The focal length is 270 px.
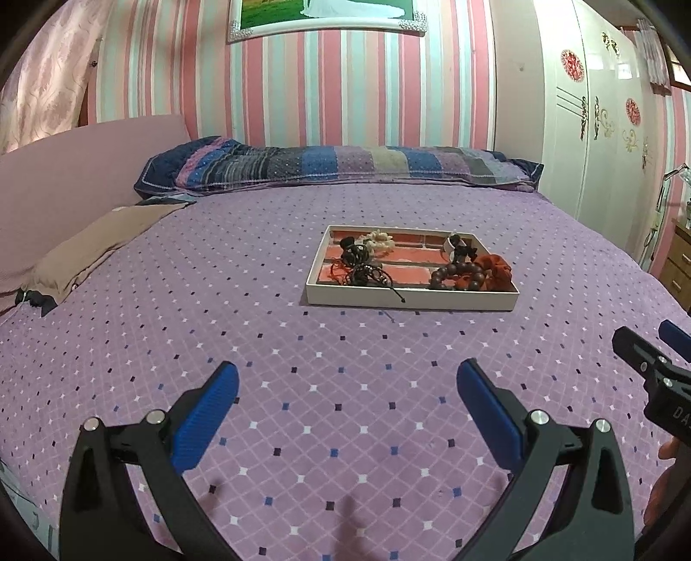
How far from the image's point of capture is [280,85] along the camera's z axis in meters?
1.381

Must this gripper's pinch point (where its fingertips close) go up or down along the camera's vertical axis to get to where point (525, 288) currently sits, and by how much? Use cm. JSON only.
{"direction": "up", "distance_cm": 2.6}

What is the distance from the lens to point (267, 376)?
0.898ft

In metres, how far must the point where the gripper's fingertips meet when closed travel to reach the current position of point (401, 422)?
0.146

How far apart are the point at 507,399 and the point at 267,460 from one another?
208 millimetres

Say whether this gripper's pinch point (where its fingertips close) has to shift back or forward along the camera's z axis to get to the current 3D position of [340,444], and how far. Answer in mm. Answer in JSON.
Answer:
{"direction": "forward", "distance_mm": 78}

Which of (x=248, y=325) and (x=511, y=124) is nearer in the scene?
(x=248, y=325)

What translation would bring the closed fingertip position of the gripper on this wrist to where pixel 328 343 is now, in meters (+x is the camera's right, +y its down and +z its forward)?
(-0.021, 0.039, 0.190)

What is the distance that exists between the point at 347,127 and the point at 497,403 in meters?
1.838

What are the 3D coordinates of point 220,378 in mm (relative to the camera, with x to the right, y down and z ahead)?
(-50, 38, 92)

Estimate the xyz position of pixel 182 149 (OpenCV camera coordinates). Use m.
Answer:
(-0.984, -0.808, 1.230)

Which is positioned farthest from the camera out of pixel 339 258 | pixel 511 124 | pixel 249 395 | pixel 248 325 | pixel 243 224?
pixel 511 124

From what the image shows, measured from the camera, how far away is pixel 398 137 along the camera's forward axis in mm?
1589

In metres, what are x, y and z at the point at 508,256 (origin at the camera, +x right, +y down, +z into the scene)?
(0.368, -0.061, 0.525)

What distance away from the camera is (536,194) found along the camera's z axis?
113.2cm

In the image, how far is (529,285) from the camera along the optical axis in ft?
1.391

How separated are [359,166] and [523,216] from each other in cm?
72.4

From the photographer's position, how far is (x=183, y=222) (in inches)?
30.09

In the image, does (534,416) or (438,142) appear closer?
(534,416)

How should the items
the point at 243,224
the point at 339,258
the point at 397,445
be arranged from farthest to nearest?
the point at 243,224
the point at 339,258
the point at 397,445

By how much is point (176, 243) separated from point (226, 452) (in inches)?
24.24

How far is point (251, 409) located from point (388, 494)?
0.154 meters

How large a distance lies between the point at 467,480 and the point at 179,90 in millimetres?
2401

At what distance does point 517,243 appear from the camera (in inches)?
22.97

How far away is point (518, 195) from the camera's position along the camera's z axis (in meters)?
1.055

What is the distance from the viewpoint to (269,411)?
236 millimetres
